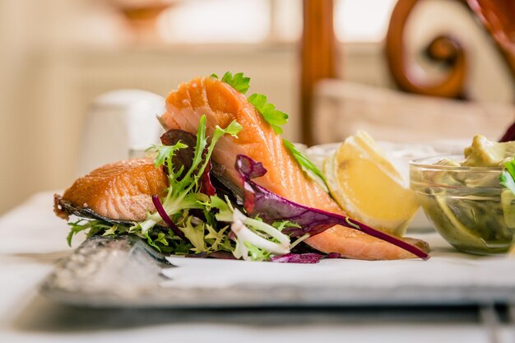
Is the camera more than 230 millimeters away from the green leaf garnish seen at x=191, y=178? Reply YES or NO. YES
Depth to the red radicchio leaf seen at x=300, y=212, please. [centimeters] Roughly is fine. 51
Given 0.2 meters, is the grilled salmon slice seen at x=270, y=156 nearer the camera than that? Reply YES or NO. NO
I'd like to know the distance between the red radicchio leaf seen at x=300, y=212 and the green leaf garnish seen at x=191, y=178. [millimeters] 55
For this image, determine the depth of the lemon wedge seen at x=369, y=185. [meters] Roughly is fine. 0.54
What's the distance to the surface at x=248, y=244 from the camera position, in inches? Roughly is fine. 19
